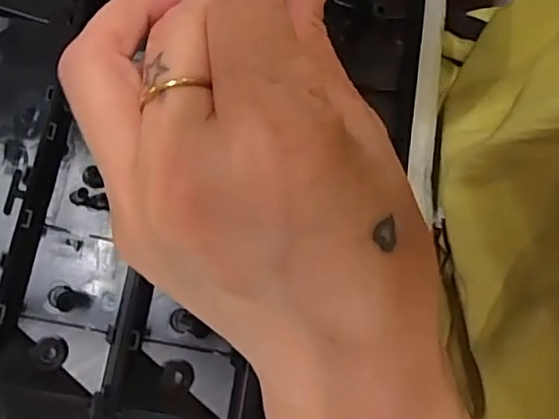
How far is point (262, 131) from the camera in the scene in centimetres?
10.7

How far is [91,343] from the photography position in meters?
0.229

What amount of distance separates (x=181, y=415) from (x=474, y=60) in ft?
0.753

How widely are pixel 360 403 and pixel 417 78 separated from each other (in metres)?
0.177

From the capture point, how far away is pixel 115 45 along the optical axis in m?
0.132

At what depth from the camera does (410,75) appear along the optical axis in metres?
0.269

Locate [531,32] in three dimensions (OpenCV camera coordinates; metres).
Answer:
(0.121, -0.088, 0.291)

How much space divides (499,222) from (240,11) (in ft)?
0.538

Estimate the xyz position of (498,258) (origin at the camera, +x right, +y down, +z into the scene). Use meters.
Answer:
(0.086, 0.018, 0.251)

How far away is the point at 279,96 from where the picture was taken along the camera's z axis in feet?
0.361

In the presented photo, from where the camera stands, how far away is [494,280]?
252mm

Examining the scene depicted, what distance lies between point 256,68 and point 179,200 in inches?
1.22

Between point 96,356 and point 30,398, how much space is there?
2.9cm

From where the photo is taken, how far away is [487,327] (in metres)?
0.251

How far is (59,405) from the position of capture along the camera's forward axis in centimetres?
22.3

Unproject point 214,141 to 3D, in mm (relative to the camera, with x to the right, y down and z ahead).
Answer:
(-13, -14, 112)

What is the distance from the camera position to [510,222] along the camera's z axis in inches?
9.57
